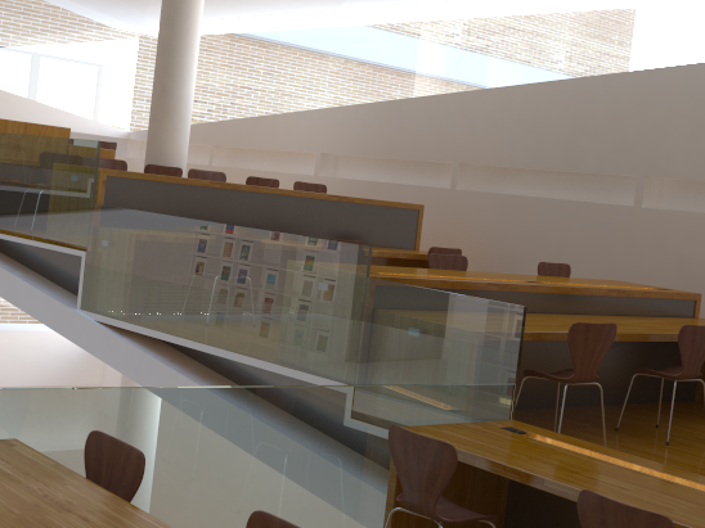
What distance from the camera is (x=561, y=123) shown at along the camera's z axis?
10.0 m

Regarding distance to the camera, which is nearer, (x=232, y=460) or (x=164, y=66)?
(x=232, y=460)

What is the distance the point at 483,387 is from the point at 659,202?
15.5 feet

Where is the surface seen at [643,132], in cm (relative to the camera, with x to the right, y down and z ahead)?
(242, -109, 935)

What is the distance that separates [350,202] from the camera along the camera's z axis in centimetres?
972

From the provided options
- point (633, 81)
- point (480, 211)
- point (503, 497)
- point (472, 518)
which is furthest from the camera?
point (480, 211)

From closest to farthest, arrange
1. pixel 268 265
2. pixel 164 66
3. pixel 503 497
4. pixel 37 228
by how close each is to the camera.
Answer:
pixel 503 497, pixel 268 265, pixel 37 228, pixel 164 66

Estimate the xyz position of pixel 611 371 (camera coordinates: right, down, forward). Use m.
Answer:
(1.74, 0.72, 7.61)

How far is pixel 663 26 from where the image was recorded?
9.39 metres

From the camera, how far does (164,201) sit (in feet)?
28.2

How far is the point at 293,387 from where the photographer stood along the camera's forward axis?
15.5 ft

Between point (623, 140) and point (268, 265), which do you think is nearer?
point (268, 265)

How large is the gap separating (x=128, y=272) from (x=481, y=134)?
4.24 metres

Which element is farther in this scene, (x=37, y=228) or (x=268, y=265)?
(x=37, y=228)

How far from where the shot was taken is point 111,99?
52.9 feet

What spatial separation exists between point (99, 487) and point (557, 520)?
2.40 meters

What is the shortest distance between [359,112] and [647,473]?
8.03 metres

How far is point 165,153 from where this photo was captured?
1174 cm

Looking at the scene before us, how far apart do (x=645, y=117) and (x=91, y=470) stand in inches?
263

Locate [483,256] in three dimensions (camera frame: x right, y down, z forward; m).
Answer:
(1.23, -0.07, 10.70)

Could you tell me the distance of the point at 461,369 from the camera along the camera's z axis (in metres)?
5.69

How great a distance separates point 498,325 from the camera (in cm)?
552

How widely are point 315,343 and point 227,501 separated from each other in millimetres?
1957
